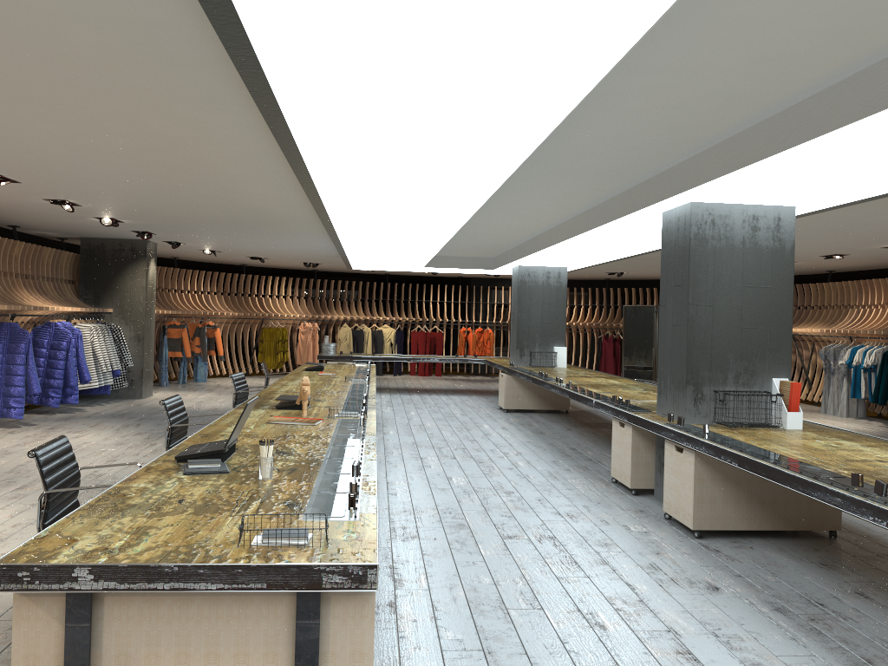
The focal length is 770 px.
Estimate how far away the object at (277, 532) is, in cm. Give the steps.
Edges: (238, 530), (328, 530)
Physical size ≈ 30.8 cm
Size in pixels = 328 − 238 = 90 px
Distance from the camera = focal length × physical size / size in pixels = 770 × 30.8 / 90 = 263.5 cm
